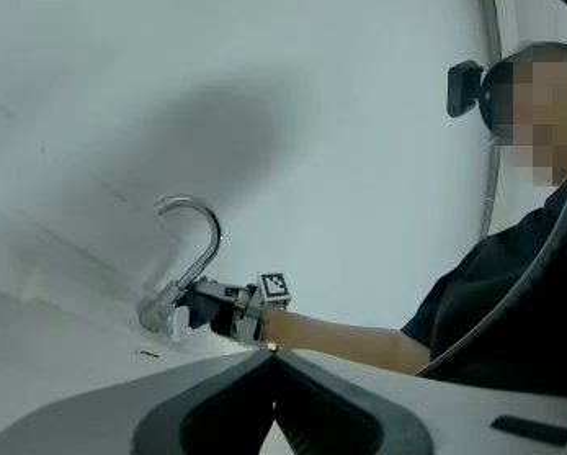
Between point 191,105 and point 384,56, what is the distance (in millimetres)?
556

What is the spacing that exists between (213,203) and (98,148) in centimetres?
23.6

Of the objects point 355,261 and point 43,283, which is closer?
point 43,283

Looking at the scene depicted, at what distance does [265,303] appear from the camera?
1.540ft

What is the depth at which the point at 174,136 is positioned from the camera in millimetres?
396

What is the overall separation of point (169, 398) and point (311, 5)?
25.26 inches

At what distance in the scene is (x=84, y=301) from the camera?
1.206 feet

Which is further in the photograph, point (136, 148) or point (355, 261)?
point (355, 261)

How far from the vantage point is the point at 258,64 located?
422 mm

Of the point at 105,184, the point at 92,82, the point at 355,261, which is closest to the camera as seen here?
the point at 92,82

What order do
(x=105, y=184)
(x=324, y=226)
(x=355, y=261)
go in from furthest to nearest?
(x=355, y=261)
(x=324, y=226)
(x=105, y=184)

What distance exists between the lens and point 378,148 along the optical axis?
716 mm

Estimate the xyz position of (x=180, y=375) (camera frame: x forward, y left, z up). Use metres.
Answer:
(0.077, 0.037, -0.054)

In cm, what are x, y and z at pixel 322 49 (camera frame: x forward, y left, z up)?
(48.0, -9.1, 39.6)

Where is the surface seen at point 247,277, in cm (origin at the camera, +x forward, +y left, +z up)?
(61.5, 9.1, -12.8)

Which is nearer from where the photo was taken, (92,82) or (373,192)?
(92,82)

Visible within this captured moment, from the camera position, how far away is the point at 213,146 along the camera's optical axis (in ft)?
1.452

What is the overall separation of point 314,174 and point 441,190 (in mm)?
883

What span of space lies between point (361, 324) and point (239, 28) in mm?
1274

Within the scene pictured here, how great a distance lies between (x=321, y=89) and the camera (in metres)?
0.520

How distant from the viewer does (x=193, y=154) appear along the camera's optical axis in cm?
42.8

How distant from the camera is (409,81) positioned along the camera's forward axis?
2.260 ft

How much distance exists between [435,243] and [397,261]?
0.416m
